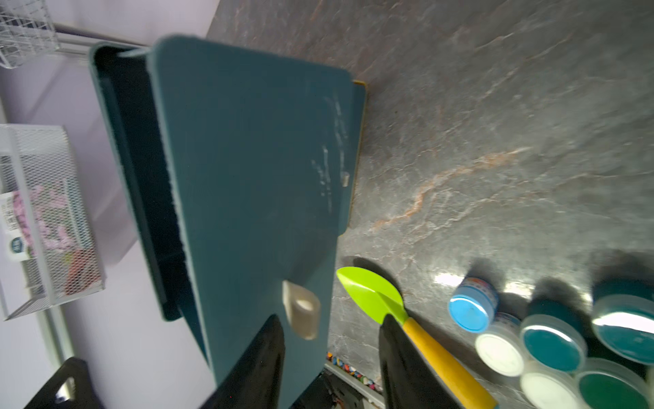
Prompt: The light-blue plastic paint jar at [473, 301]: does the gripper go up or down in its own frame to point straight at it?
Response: down

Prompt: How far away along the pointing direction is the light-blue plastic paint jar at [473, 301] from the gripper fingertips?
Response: 7.7 centimeters

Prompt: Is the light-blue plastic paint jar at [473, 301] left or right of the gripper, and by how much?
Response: right 12.2 centimeters

